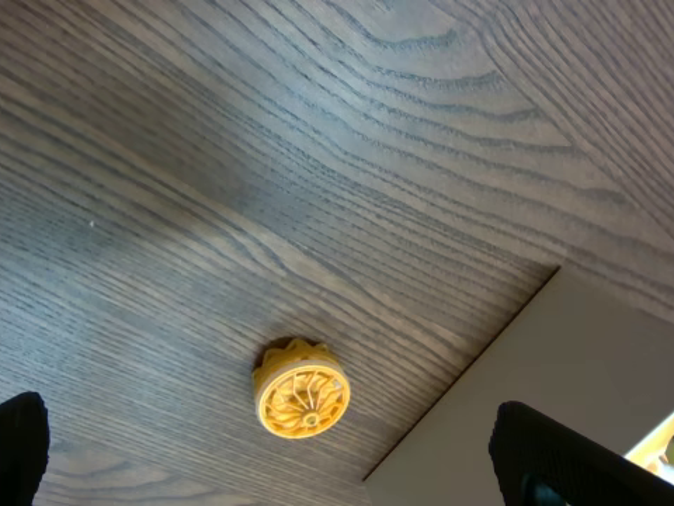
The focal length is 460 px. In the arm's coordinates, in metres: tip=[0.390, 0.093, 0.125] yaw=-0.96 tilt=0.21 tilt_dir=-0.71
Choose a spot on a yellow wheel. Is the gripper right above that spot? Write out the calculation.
Yellow wheel: pixel (304, 394)
Spot straight below the gripper: (215, 215)
Offset right in the picture ≈ 0.041 m
Offset up in the picture ≈ -0.092 m
Picture right, in the arm's axes = (cos(yaw), sin(yaw)) = (cos(-0.96), sin(-0.96)) = (0.574, -0.819)
Picture up, in the arm's axes = (-sin(yaw), cos(yaw)) = (0.819, 0.574)
Move = offset right × picture right + offset up × picture up = 0.041 × (0.574, -0.819) + (-0.092) × (0.819, 0.574) = (-0.052, -0.086) m
Goal = tip + move = (0.390, 0.093) + (-0.052, -0.086) = (0.338, 0.007) m
Length of the move = √((-0.052)² + (-0.086)²) = 0.100 m
Lined up (within 0.02 m)? 0.100 ≥ 0.02, so no
